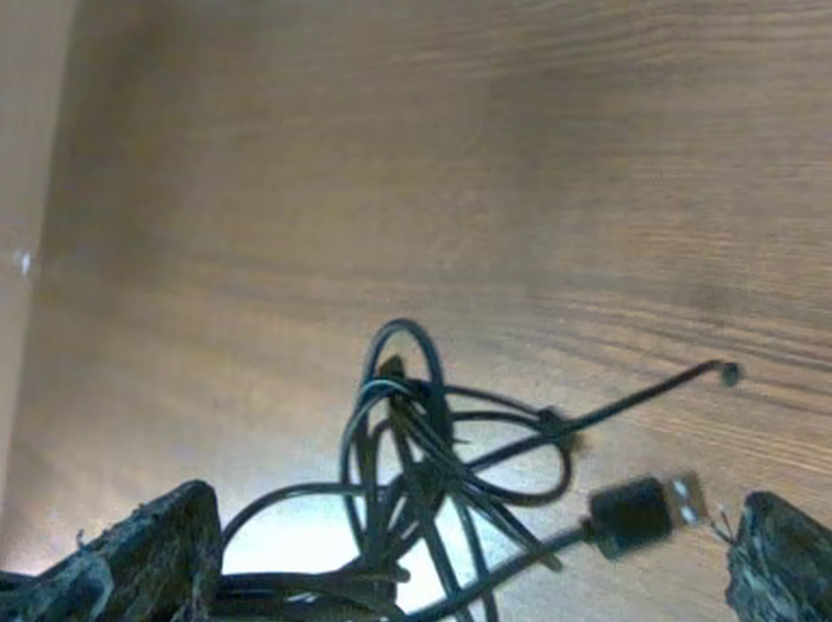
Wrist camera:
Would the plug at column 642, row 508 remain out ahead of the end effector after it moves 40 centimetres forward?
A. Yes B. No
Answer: B
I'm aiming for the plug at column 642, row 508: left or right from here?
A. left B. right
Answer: B
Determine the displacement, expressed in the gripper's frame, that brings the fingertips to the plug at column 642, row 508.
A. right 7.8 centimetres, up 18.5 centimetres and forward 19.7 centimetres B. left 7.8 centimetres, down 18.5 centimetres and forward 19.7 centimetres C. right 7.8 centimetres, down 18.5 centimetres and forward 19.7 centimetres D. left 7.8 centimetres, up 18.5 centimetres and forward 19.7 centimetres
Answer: C
